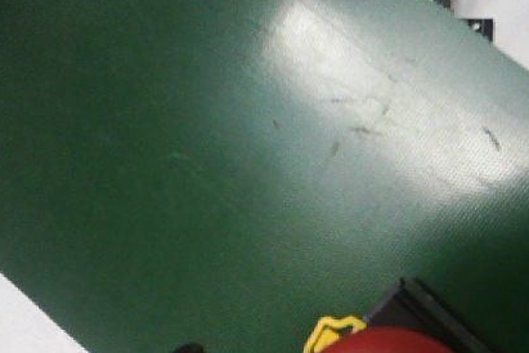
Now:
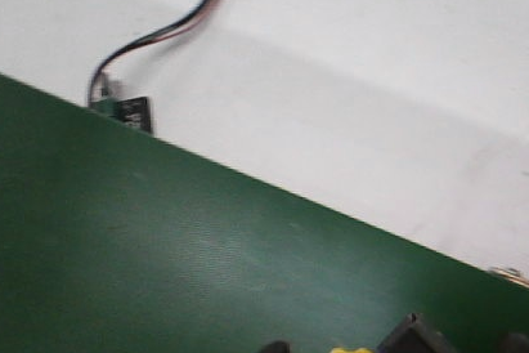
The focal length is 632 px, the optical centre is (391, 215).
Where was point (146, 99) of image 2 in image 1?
[491, 22]
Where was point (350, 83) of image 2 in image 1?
out of view
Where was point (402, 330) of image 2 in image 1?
moved
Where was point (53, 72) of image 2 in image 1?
out of view
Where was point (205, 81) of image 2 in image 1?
out of view
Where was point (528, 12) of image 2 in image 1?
out of view
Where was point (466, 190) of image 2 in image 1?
out of view
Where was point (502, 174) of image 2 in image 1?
out of view
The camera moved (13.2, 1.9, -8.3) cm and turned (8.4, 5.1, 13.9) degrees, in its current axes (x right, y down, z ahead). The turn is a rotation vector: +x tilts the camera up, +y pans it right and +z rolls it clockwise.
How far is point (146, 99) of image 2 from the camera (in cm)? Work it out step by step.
Same point in image 1: (491, 22)
Lens distortion: small
With the camera's turn undone = (491, 22) rotated by (-8.4, -5.1, -13.9) degrees = (396, 109)
Shift in x = 396 - 146 = 250 px
Pixels from centre = 396 - 391 = 5 px
Depth = (focal length × move right - pixels from centre × move ahead) / shift = (632 × 13.2 - 5 × (-8.3)) / 250 = (8342.4 - (-41.5)) / 250 = 8383.9 / 250 = 33.5 cm
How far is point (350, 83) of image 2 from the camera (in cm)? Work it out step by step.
Same point in image 1: out of view, so can't triangulate
Depth ≈ 33.7 cm
